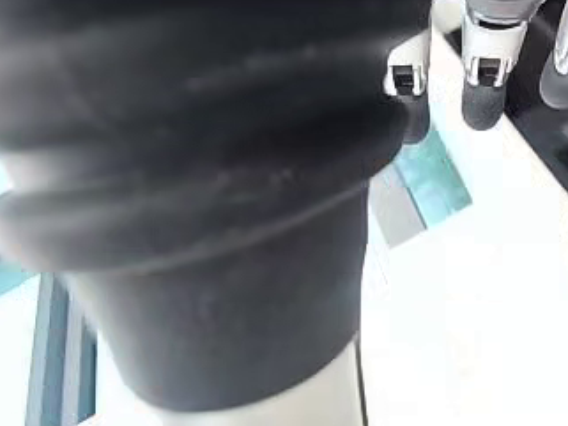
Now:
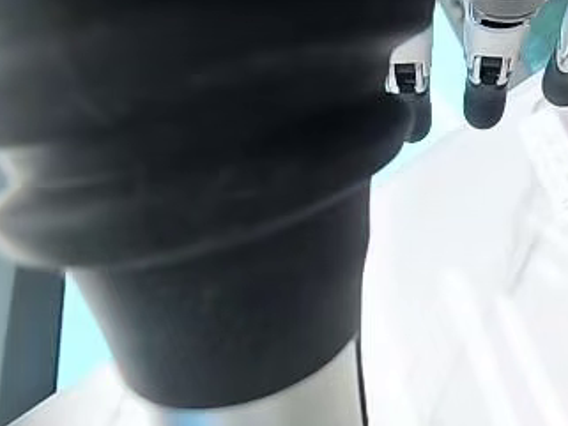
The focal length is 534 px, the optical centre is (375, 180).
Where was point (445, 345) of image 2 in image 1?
out of view
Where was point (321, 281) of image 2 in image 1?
on the gripper
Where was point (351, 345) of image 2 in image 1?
on the gripper
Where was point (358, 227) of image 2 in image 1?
on the gripper
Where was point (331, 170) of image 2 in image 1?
on the gripper
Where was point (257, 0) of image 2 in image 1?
on the gripper
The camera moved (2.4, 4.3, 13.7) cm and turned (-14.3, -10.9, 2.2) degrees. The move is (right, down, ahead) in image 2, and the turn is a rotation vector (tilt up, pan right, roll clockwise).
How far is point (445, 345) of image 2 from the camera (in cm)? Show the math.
In image 1: out of view, so can't triangulate
Depth ~ 70.8 cm
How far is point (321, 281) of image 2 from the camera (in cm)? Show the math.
In image 1: it moves with the camera, so can't triangulate
Depth ~ 6.5 cm
